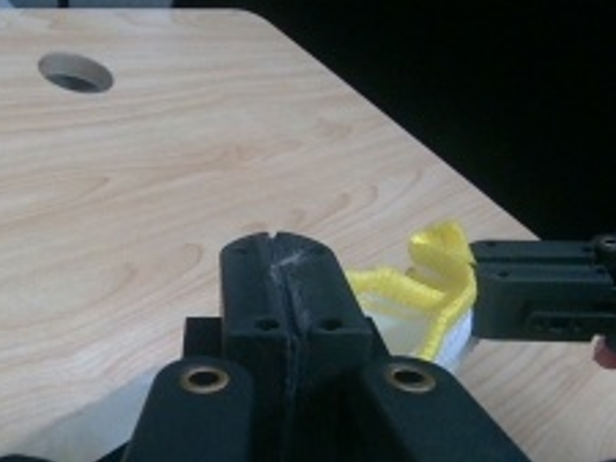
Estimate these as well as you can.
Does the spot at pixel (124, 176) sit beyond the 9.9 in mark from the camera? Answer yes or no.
Yes
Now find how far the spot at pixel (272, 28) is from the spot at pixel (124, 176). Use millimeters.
311
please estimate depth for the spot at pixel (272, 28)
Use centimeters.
58.3
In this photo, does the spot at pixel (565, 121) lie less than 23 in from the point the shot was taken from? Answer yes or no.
No
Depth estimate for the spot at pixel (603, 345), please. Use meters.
0.204
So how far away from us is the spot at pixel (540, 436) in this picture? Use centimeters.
31.8
